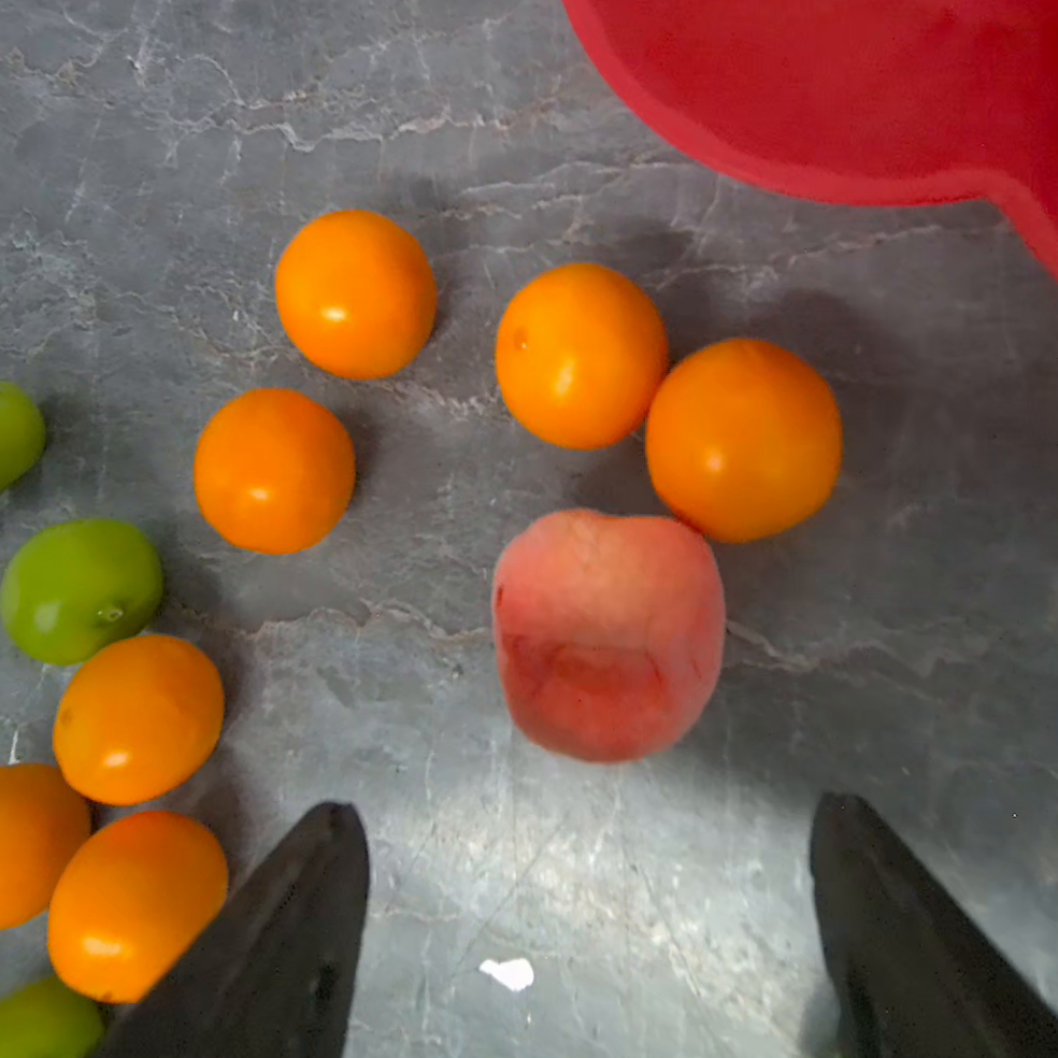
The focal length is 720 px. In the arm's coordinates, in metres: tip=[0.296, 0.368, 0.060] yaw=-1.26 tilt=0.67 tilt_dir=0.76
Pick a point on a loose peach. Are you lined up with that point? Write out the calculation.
Loose peach: at (609, 638)
Going straight down, the gripper lands at: (672, 736)
Error right in the image ~ -0.001 m
Error up in the image ~ 0.022 m
Image right, in the arm's axes = (cos(yaw), sin(yaw)) = (cos(-1.26), sin(-1.26)) = (0.306, -0.952)
Image up, in the arm's axes = (-sin(yaw), cos(yaw)) = (0.952, 0.306)
Move = error right * image right + error up * image up = -0.001 * (0.306, -0.952) + 0.022 * (0.952, 0.306) = (0.021, 0.008) m
Goal = tip + move = (0.296, 0.368) + (0.021, 0.008) = (0.317, 0.376) m
Length of the move = sqrt(0.021**2 + 0.008**2) = 0.022 m
Lined up (within 0.02 m)? 0.022 >= 0.02, so no
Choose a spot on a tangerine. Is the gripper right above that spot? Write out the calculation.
Tangerine: at (741, 443)
Going straight down, the gripper lands at: (672, 736)
Error right in the image ~ 0.018 m
Error up in the image ~ 0.050 m
Image right, in the arm's axes = (cos(yaw), sin(yaw)) = (cos(-1.26), sin(-1.26)) = (0.306, -0.952)
Image up, in the arm's axes = (-sin(yaw), cos(yaw)) = (0.952, 0.306)
Move = error right * image right + error up * image up = 0.018 * (0.306, -0.952) + 0.050 * (0.952, 0.306) = (0.053, -0.002) m
Goal = tip + move = (0.296, 0.368) + (0.053, -0.002) = (0.349, 0.366) m
Length of the move = sqrt(0.053**2 + (-0.002)**2) = 0.053 m
Lined up (within 0.02 m)? 0.053 >= 0.02, so no
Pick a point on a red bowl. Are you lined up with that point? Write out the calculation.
Red bowl: at (860, 6)
Going straight down, the gripper lands at: (672, 736)
Error right in the image ~ 0.040 m
Error up in the image ~ 0.125 m
Image right, in the arm's axes = (cos(yaw), sin(yaw)) = (cos(-1.26), sin(-1.26)) = (0.306, -0.952)
Image up, in the arm's axes = (-sin(yaw), cos(yaw)) = (0.952, 0.306)
Move = error right * image right + error up * image up = 0.040 * (0.306, -0.952) + 0.125 * (0.952, 0.306) = (0.131, 0.000) m
Goal = tip + move = (0.296, 0.368) + (0.131, 0.000) = (0.427, 0.368) m
Length of the move = sqrt(0.131**2 + 0.000**2) = 0.131 m
Lined up (within 0.02 m)? 0.131 >= 0.02, so no
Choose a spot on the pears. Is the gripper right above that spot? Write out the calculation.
Pears: at (79, 590)
Going straight down, the gripper lands at: (672, 736)
Error right in the image ~ -0.126 m
Error up in the image ~ 0.024 m
Image right, in the arm's axes = (cos(yaw), sin(yaw)) = (cos(-1.26), sin(-1.26)) = (0.306, -0.952)
Image up, in the arm's axes = (-sin(yaw), cos(yaw)) = (0.952, 0.306)
Move = error right * image right + error up * image up = -0.126 * (0.306, -0.952) + 0.024 * (0.952, 0.306) = (-0.016, 0.127) m
Goal = tip + move = (0.296, 0.368) + (-0.016, 0.127) = (0.280, 0.495) m
Length of the move = sqrt((-0.016)**2 + 0.127**2) = 0.128 m
Lined up (within 0.02 m)? 0.128 >= 0.02, so no
